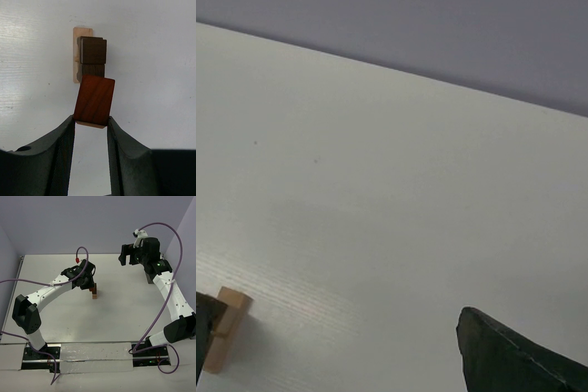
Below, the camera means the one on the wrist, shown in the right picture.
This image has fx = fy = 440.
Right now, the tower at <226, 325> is 32.4cm from the gripper tips.
